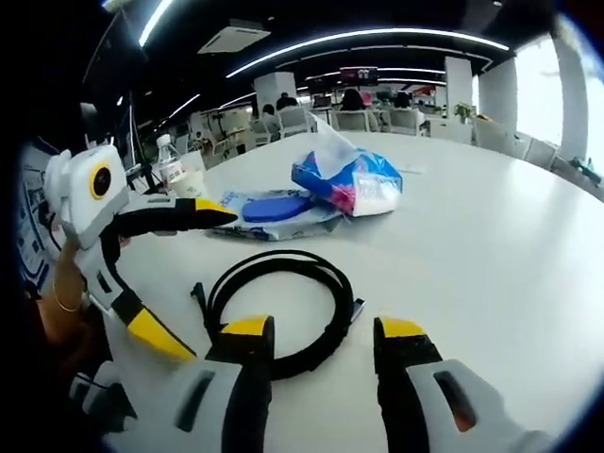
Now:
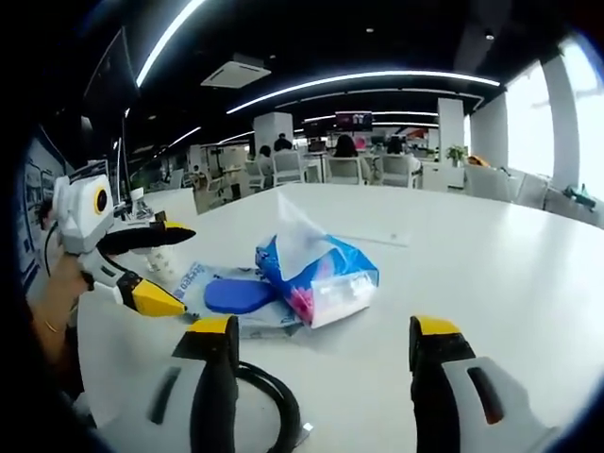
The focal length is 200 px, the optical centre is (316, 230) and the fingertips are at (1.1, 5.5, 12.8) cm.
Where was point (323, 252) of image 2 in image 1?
[357, 157]
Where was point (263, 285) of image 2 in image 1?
[299, 199]
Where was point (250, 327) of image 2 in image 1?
[291, 226]
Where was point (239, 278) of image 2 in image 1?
[273, 198]
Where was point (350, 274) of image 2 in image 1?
[380, 175]
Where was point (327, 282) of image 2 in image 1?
[364, 176]
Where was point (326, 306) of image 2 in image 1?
[363, 197]
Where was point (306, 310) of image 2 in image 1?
[347, 200]
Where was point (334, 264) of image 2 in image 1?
[368, 165]
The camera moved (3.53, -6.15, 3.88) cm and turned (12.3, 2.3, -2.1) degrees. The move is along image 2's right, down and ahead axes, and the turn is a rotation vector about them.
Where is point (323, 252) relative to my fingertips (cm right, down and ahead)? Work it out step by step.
Same point in image 1: (357, 157)
Lens distortion: too large to triangulate
Depth ≈ 20.9 cm
Right of the camera = (x − centre x) × depth / focal length = (323 − 316) × 20.9 / 200 = 0.7 cm
Down from the camera = (y − centre y) × depth / focal length = (252 − 230) × 20.9 / 200 = 2.3 cm
From the fingertips = (right, down, depth) − fingertips = (0.7, 2.3, 20.9) − (1.1, 5.5, 12.8) = (-0.4, -3.2, 8.1) cm
Between the fingers? no
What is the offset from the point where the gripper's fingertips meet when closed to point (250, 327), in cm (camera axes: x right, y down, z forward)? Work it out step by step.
Same point in image 1: (291, 226)
Lens distortion: too large to triangulate
Depth ≈ 19.4 cm
Right of the camera ≈ -7.3 cm
Down from the camera ≈ 10.8 cm
From the fingertips = (right, down, depth) − fingertips = (-7.3, 10.8, 19.4) − (1.1, 5.5, 12.8) = (-8.4, 5.3, 6.6) cm
Between the fingers? no
